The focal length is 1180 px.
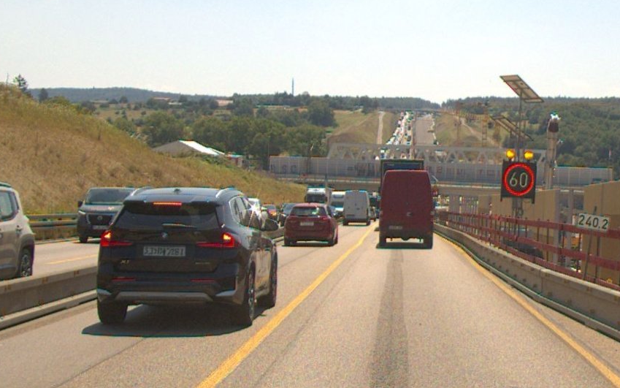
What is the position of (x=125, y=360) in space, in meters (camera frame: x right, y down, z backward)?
(-1.75, 1.52, -11.53)

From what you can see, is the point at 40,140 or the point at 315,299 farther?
the point at 40,140

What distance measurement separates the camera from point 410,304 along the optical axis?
18.0 meters

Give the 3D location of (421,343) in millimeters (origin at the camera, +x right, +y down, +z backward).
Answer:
(1215, 1548, -12744)

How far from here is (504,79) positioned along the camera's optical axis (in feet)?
154

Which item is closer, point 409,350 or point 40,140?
point 409,350

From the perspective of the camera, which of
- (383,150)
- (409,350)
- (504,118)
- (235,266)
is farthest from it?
(383,150)

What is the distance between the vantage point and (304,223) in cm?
4082

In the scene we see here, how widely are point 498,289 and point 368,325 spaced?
703cm

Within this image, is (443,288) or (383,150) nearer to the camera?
(443,288)

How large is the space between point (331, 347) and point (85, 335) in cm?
294

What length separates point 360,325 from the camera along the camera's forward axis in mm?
14685

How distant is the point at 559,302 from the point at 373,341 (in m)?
5.05

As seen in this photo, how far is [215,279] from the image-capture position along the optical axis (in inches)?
520

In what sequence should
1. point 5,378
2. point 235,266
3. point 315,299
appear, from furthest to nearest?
point 315,299
point 235,266
point 5,378

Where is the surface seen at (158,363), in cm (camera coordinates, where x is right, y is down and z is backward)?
(-140, 151, -1119)

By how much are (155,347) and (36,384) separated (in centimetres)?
251

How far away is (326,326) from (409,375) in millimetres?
4239

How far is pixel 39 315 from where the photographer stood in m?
15.2

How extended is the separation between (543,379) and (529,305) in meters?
7.68

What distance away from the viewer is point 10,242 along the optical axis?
18266 millimetres

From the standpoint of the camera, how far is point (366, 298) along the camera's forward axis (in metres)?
19.0

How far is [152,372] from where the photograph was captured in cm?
1061
